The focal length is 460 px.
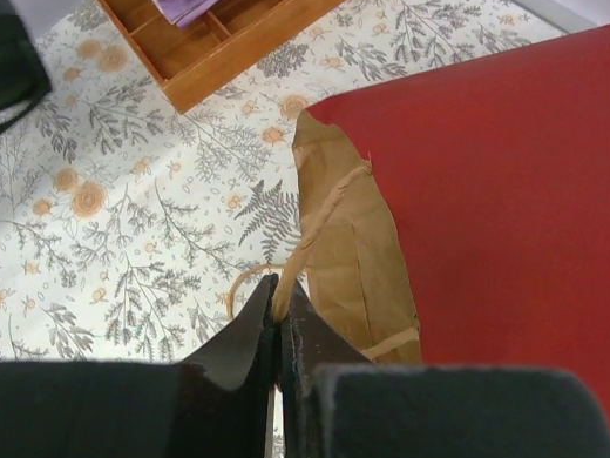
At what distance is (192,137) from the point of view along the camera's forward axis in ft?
1.597

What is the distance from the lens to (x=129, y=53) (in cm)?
53.6

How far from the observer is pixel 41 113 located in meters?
0.526

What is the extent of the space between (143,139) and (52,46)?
204mm

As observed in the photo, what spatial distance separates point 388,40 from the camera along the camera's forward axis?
0.492 m

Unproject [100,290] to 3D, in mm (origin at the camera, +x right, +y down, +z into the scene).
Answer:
(-203, 61, 444)

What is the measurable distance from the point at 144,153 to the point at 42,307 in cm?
18.9

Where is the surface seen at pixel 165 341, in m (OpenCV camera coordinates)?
(-0.129, 0.104, 0.420)

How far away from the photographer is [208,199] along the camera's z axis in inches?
18.14

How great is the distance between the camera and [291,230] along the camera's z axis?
0.438 m

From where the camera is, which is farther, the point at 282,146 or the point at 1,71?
the point at 282,146

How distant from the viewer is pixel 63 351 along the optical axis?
0.429 metres

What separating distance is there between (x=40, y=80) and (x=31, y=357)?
0.945 feet

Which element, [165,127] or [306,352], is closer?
[306,352]

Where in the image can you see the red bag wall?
(513,175)

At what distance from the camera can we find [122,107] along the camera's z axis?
512 mm

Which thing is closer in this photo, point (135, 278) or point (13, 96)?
point (13, 96)

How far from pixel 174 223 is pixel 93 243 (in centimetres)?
8.9
